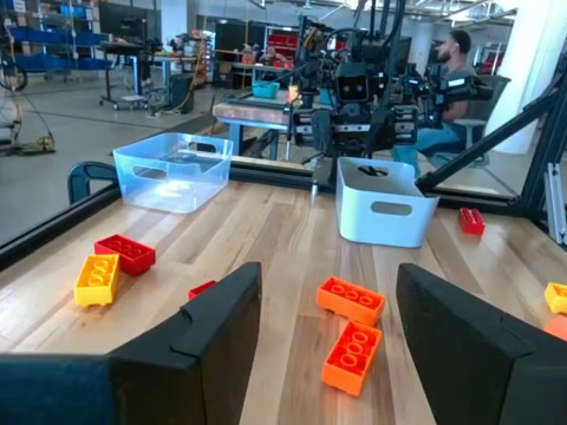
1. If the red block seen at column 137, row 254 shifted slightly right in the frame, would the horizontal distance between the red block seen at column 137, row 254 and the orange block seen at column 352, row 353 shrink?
Yes
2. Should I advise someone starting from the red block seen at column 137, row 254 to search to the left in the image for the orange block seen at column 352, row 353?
No
